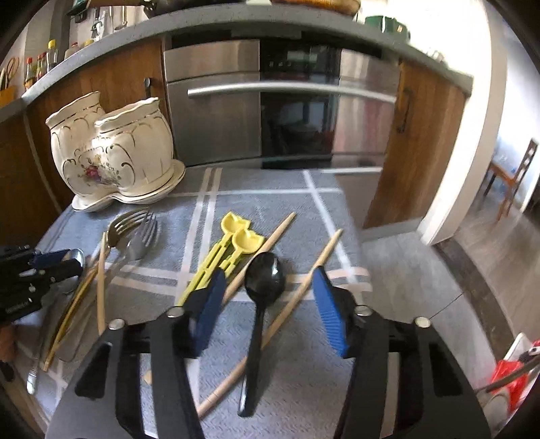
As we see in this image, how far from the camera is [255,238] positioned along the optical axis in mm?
183

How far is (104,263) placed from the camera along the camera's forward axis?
0.142 m

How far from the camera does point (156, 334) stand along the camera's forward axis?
0.200ft

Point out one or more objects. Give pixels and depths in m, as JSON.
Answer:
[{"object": "black spoon", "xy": [260, 304], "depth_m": 0.133}]

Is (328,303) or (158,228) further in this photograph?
(158,228)

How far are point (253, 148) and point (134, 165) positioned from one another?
34.5 cm

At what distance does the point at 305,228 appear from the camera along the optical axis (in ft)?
0.643

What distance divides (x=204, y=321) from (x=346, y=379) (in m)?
0.095

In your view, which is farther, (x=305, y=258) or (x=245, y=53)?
(x=245, y=53)

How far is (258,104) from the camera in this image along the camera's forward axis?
410mm

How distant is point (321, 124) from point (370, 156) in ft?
0.662

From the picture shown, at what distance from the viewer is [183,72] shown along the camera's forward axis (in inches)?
12.78

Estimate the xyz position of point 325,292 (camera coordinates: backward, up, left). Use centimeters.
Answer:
(-9.8, -3.6, -2.9)

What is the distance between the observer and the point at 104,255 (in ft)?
0.484

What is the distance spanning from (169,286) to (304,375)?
0.392ft

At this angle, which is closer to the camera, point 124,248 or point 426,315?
point 124,248

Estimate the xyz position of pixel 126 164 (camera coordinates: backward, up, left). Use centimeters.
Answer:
(-17.1, 5.8, 14.4)

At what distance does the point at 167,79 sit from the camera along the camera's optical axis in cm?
32.3
